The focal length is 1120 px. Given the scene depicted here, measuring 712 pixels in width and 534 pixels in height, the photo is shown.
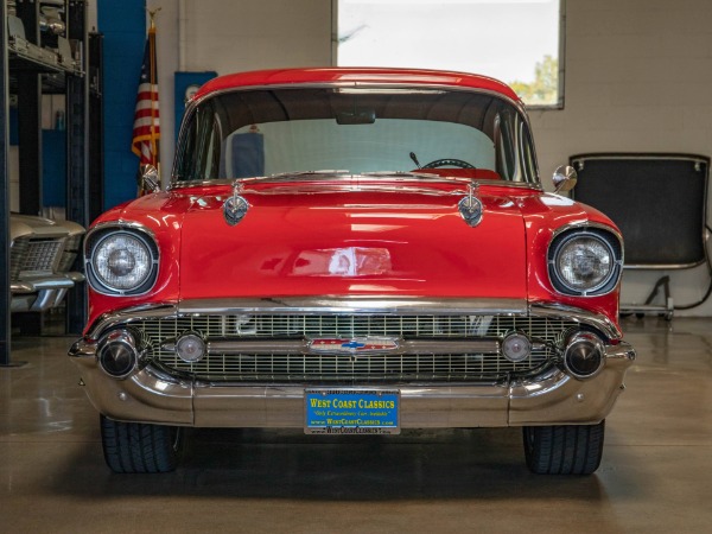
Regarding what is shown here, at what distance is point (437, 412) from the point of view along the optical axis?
11.3 ft

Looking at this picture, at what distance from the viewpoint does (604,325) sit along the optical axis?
11.3 ft

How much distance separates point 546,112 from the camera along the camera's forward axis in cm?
1147

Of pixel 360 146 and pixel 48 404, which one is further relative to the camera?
pixel 48 404

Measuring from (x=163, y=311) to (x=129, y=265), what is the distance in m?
0.24

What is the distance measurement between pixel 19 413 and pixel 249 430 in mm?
1245

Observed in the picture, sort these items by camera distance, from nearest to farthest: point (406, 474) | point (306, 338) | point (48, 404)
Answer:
point (306, 338) < point (406, 474) < point (48, 404)

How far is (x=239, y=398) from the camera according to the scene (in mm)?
3430

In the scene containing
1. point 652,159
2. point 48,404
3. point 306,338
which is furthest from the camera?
point 652,159

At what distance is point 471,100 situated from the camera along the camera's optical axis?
459 cm

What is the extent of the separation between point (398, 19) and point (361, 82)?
722cm

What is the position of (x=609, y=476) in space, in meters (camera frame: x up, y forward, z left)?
(-0.76, 4.06, -0.92)

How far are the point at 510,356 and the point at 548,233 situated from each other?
0.42 metres

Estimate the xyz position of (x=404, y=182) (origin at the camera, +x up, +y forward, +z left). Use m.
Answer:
(0.32, 4.17, -0.18)

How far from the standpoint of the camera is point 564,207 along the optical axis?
149 inches

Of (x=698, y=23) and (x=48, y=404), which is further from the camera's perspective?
(x=698, y=23)

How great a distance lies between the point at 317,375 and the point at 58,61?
5.79 m

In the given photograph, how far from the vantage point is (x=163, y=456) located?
395 cm

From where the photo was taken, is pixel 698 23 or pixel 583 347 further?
pixel 698 23

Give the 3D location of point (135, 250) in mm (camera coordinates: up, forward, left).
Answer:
(51, 3584, 707)

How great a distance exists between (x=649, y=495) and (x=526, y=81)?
819 cm

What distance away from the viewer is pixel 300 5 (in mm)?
11555

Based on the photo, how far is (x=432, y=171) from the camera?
4.43m
